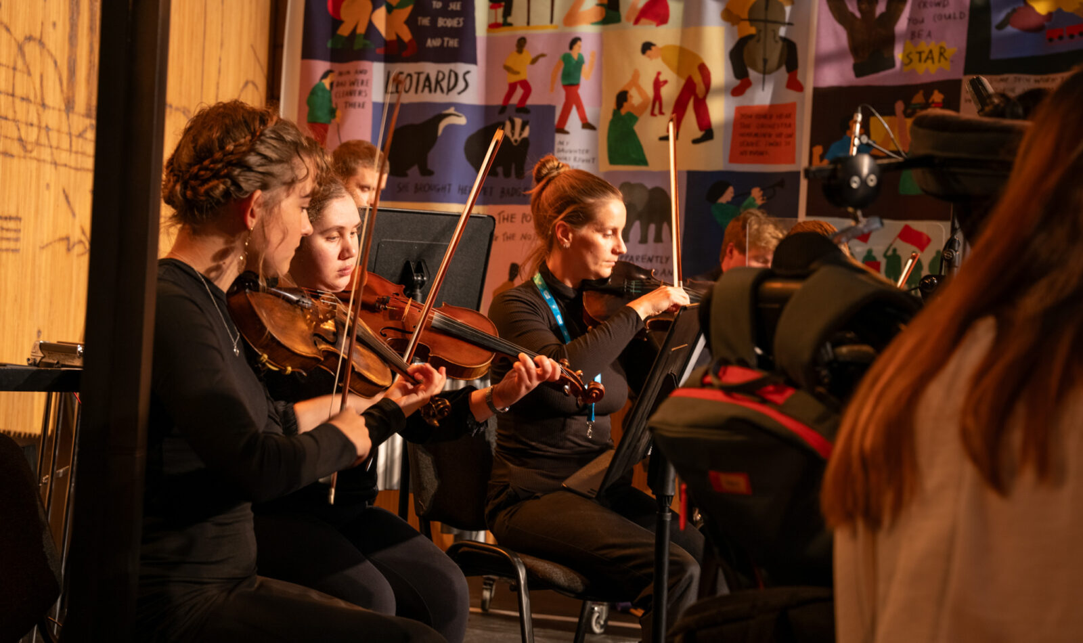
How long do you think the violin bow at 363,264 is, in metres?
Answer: 0.717 metres
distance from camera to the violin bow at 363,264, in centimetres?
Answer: 217.7 centimetres
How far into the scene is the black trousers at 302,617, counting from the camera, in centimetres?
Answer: 215.8 centimetres
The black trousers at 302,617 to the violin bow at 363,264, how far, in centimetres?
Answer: 55.8 centimetres
